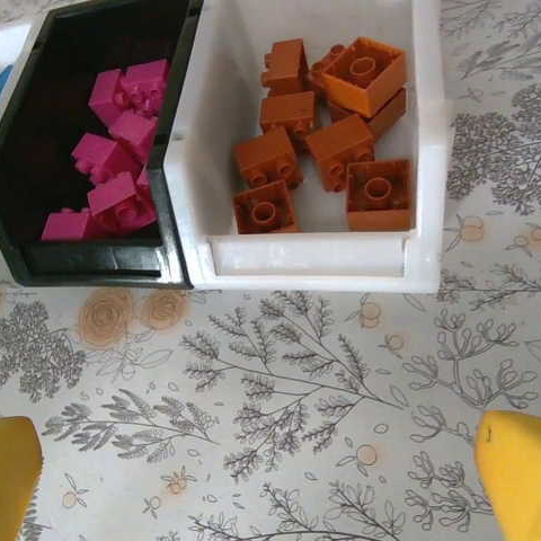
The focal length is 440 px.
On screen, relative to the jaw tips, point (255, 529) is lower.
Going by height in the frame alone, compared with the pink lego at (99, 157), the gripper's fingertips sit lower.
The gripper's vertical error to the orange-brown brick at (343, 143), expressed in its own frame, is 3.4 cm up.
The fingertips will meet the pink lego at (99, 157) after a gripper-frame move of 9.8 cm to the left, 1.8 cm up and 21.8 cm forward.
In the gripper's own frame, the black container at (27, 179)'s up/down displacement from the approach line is 0.9 cm up.
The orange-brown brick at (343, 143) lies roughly 17.8 cm from the fingertips.
